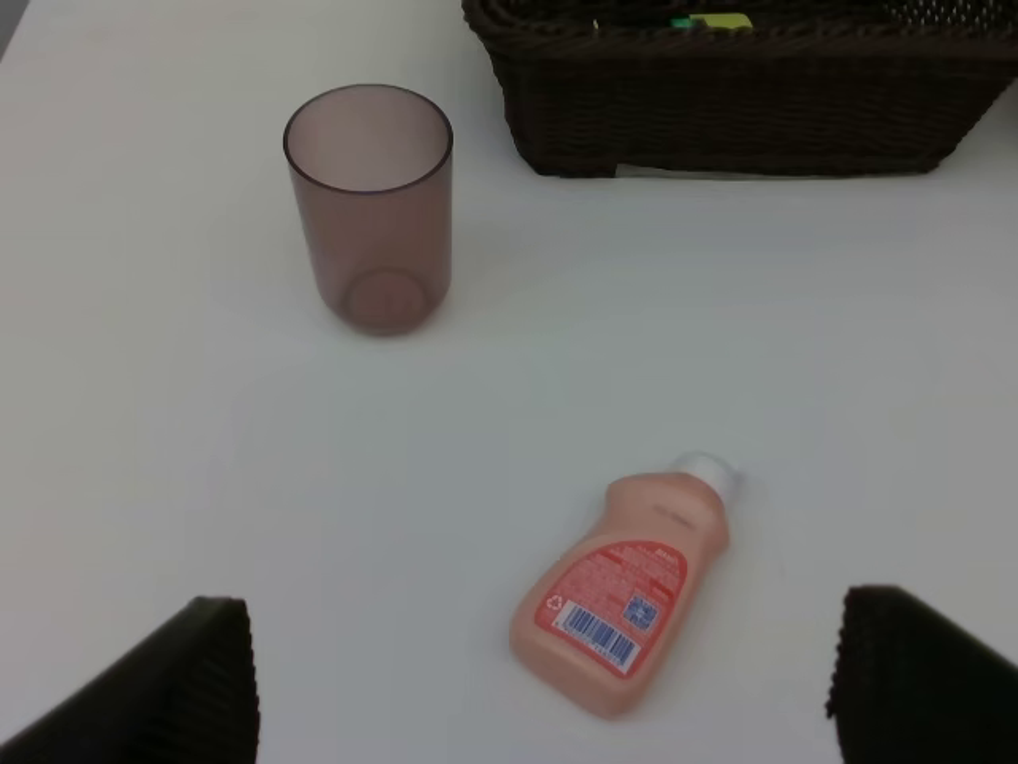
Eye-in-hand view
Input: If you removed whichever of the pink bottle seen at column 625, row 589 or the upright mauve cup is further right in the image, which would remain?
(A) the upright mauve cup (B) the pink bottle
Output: (A)
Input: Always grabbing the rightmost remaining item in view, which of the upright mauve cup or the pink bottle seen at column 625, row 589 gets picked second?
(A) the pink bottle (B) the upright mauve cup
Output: (B)
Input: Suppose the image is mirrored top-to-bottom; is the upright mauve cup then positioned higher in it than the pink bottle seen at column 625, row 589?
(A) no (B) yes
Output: (A)
